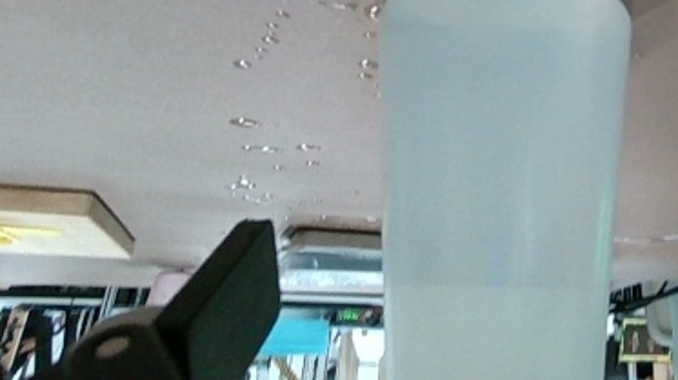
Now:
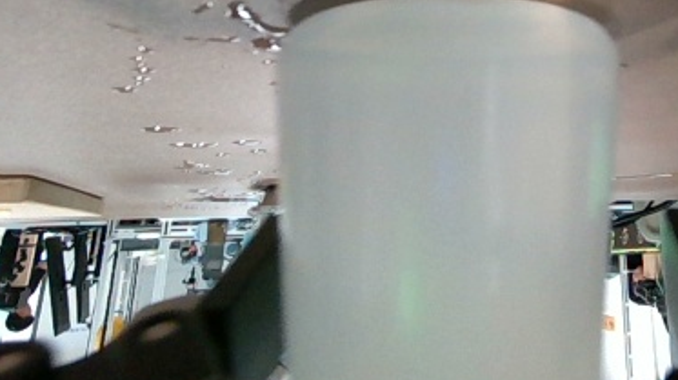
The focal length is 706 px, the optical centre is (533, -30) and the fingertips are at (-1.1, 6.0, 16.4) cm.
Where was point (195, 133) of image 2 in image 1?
[270, 131]
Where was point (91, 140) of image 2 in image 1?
[176, 138]
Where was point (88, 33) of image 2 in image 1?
out of view
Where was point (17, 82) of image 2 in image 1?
[157, 50]
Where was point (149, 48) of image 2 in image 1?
[286, 13]
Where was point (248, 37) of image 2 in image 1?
[364, 3]
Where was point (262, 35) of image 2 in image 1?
[375, 1]
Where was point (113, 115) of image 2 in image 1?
[215, 100]
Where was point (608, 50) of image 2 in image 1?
[625, 26]
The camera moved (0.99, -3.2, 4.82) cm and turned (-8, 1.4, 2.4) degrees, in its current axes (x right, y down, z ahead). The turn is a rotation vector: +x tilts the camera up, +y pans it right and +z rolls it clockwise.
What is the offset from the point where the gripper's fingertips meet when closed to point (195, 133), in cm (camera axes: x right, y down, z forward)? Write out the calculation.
Match in image 1: (270, 131)
Lens distortion: small
With the camera's turn undone = (270, 131) rotated by (8, -1.4, -2.4) degrees = (261, 42)
Parallax in y = 42 - 133 = -91 px
Pixels from centre = 42 - (-30) = 72 px
Depth = (focal length · move down - pixels from centre · move ahead) / parallax = (706 · (-3.2) - 72 · 4.82) / (-91) = (-2259.2 - 347.04) / (-91) = -2606.24 / (-91) = 28.6 cm
Right of the camera ≈ -13.9 cm
Down from the camera ≈ 6.7 cm
From the fingertips = (right, down, depth) - fingertips = (-13.9, 6.7, 28.6) - (-1.1, 6.0, 16.4) = (-12.8, 0.7, 12.2) cm
Would the fingertips close on that exact spot? no
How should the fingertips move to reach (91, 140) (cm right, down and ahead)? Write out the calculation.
Match in image 1: (176, 138)
Lens distortion: small
With the camera's turn undone = (176, 138) rotated by (8, -1.4, -2.4) degrees = (168, 53)
Parallax in y = 53 - 140 = -87 px
Pixels from centre = 53 - (-30) = 83 px
Depth = (focal length · move down - pixels from centre · move ahead) / parallax = (706 · (-3.2) - 83 · 4.82) / (-87) = (-2259.2 - 400.06) / (-87) = -2659.26 / (-87) = 30.6 cm
Right of the camera ≈ -19.4 cm
Down from the camera ≈ 7.5 cm
From the fingertips = (right, down, depth) - fingertips = (-19.4, 7.5, 30.6) - (-1.1, 6.0, 16.4) = (-18.3, 1.5, 14.2) cm
Would the fingertips close on that exact spot? no
